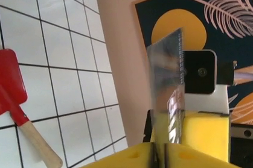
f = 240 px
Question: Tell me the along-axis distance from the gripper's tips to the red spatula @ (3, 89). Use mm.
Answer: Around 226 mm

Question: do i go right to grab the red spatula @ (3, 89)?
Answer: No

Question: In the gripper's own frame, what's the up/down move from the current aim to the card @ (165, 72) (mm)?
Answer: Up: 32 mm

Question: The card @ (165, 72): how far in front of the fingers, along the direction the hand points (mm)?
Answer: Around 8 mm

